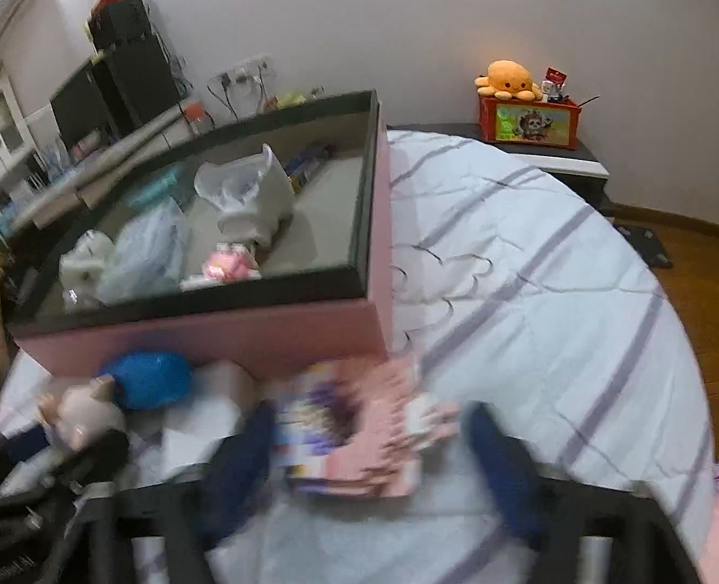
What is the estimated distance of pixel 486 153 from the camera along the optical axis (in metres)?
0.25

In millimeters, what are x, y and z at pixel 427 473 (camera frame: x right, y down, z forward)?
(23, 62, 102)

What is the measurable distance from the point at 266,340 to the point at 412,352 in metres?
0.06

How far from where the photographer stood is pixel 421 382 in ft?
0.42

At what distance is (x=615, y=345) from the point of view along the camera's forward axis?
4.56 inches

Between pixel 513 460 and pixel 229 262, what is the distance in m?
0.15

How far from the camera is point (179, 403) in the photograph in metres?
0.12

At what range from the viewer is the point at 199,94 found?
44.14 inches

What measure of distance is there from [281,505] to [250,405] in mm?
43

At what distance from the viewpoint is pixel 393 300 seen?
6.27 inches

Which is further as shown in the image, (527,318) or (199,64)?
(199,64)

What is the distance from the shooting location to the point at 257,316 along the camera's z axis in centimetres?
10.8

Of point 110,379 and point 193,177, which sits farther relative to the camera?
point 193,177

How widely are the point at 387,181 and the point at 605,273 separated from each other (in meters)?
0.15

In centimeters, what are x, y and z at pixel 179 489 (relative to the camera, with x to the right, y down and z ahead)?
(-4.6, 4.8, 6.4)

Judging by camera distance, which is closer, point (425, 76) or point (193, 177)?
point (193, 177)

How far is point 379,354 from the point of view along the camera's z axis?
0.394 feet

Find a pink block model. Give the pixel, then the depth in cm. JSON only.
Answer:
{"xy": [365, 439], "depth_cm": 10.0}
